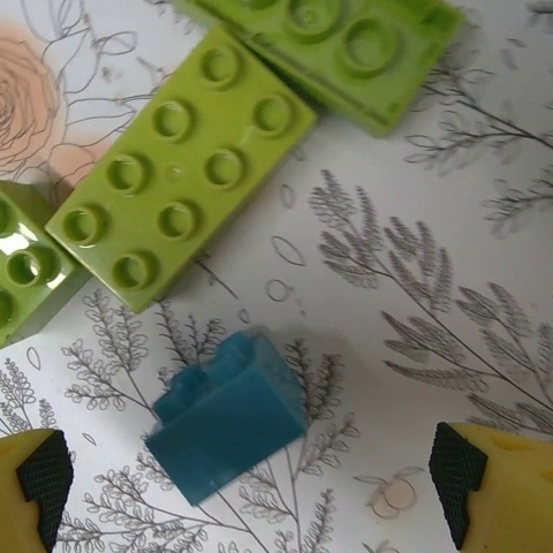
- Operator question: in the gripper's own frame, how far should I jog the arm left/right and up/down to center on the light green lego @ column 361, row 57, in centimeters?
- It's 2.7 cm right and 7.4 cm up.
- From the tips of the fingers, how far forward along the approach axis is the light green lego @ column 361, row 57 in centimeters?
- Close to 5.2 cm.
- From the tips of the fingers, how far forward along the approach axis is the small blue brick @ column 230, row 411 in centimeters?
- Close to 0.6 cm.
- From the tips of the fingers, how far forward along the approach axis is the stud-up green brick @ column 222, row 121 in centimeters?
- Close to 3.9 cm.
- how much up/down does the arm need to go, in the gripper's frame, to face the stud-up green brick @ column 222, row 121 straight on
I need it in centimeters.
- Estimate: 6.0 cm up.
